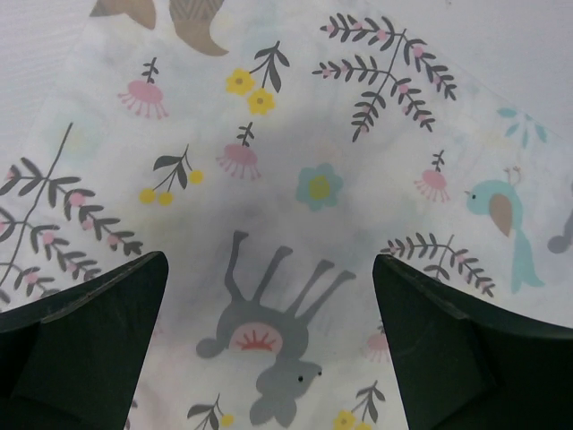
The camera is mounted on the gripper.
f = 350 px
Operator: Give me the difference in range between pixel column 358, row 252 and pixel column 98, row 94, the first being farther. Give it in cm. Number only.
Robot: 2.8
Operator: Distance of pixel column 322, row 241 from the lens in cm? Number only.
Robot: 19.4
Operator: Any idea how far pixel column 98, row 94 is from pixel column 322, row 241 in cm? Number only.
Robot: 13.7
